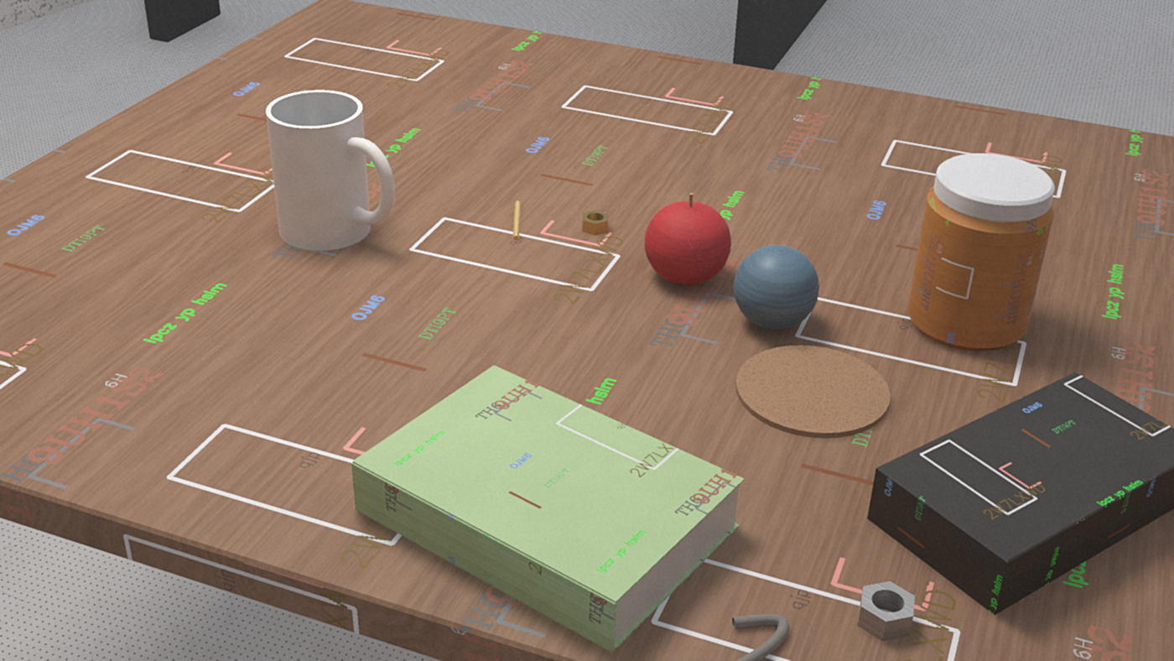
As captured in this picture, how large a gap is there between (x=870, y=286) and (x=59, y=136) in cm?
206.2

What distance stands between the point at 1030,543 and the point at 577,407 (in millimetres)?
255

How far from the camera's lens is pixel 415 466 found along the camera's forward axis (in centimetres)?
72.9

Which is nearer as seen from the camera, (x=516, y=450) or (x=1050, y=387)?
(x=516, y=450)

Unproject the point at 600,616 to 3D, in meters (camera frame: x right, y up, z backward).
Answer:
(0.007, -0.138, -0.657)

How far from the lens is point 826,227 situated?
3.422 ft

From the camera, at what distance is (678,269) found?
3.074 feet

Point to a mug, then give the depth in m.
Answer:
(324, 170), 0.960 m

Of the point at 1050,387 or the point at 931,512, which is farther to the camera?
the point at 1050,387

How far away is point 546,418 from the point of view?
0.769 meters

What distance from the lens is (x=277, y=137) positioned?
954 millimetres

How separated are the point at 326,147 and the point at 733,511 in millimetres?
408

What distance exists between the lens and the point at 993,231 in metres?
0.848

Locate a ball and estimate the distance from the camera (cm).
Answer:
[776,287], 88.0 cm

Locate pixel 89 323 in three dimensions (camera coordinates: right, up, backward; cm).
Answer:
(-33.1, 0.5, -90.3)

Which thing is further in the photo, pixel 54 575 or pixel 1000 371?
pixel 54 575

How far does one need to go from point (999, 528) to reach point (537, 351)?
323mm

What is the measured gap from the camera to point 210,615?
153.6 cm

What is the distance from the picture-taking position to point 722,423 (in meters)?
0.825
